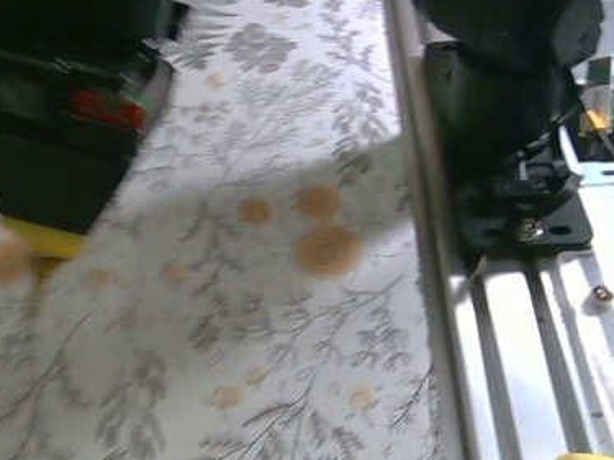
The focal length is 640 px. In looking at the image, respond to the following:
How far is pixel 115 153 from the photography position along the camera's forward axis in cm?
18.7

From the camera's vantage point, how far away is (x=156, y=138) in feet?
1.50

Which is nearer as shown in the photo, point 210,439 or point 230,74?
point 210,439

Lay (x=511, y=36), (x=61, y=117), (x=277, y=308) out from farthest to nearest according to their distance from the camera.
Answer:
(x=277, y=308)
(x=511, y=36)
(x=61, y=117)

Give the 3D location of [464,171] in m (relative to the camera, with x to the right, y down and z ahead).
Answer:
(0.094, -0.035, 0.403)

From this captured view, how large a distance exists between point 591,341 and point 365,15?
329 mm

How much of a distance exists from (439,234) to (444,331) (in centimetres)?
6.6

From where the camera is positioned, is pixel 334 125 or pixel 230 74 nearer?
pixel 334 125

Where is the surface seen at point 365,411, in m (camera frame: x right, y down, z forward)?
(0.028, 0.088, 0.311)

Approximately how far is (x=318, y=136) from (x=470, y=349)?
0.610 ft

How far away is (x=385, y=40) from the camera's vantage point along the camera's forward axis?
518 millimetres

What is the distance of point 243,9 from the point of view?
567 mm

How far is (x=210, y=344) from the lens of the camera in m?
0.34

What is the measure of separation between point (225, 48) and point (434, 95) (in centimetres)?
17.8

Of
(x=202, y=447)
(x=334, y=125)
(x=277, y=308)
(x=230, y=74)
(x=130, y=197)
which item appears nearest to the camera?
(x=202, y=447)

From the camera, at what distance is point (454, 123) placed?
0.41 metres

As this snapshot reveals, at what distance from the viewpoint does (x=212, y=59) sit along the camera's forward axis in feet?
1.70

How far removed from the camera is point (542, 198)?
37.3 centimetres

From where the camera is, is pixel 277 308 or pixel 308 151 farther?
pixel 308 151

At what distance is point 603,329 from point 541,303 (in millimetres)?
31

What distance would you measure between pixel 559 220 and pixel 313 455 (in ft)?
0.62

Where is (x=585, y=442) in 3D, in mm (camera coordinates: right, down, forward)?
(124, 96, 297)

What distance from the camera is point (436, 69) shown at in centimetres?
47.9
